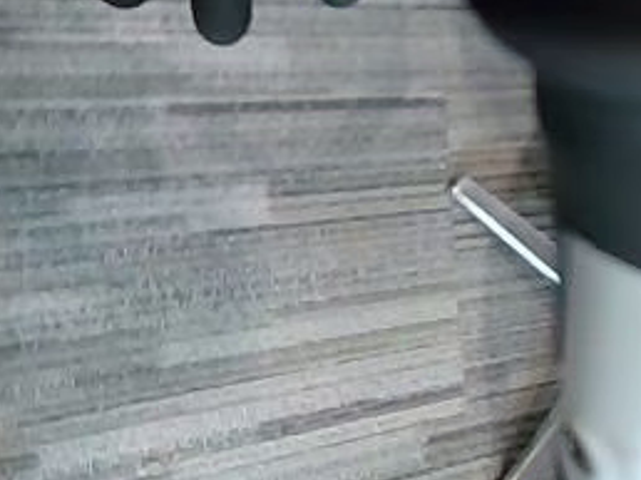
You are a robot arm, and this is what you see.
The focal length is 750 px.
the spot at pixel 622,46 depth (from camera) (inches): 2.5
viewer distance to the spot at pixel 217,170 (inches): 24.3
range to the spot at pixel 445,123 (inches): 28.3
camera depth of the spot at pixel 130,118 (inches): 22.8
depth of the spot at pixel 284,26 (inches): 25.0
